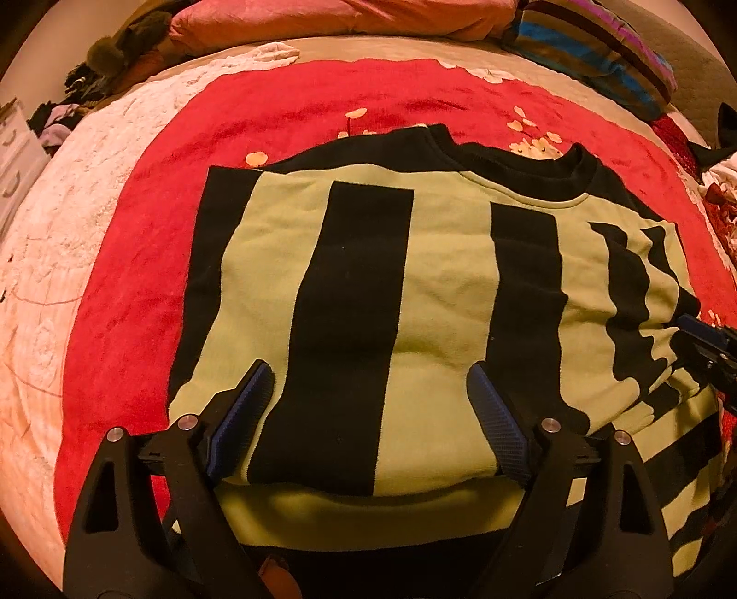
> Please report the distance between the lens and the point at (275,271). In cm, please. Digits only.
11.8
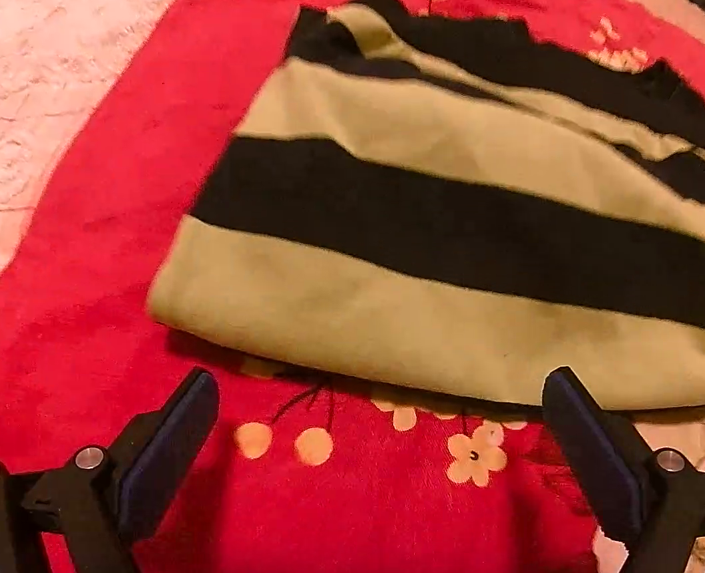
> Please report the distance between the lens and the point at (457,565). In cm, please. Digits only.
11.6
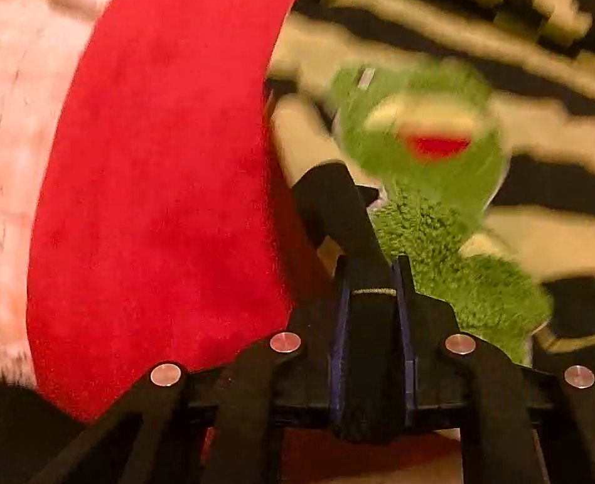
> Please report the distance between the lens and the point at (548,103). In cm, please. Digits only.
21.5
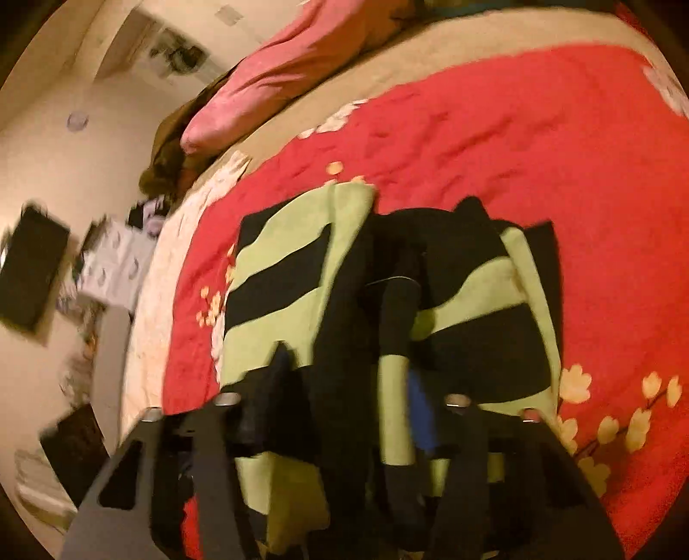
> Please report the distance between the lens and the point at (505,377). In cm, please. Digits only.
9.6
